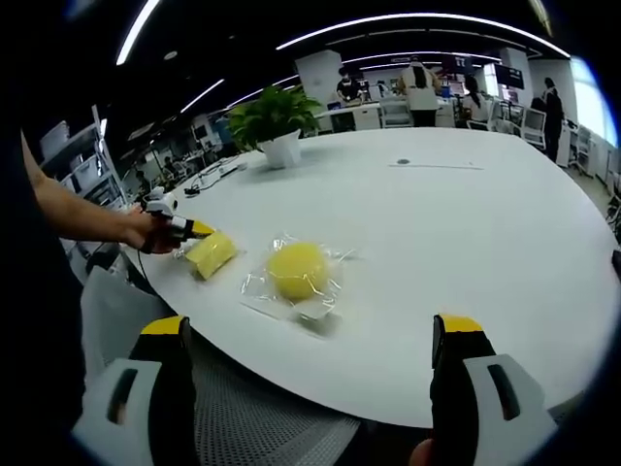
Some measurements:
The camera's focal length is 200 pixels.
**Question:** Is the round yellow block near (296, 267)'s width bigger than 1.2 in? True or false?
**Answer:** true

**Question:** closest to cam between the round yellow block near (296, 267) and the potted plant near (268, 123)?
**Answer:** the round yellow block

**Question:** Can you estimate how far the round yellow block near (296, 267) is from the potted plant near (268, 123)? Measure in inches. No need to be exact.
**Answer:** 24 in

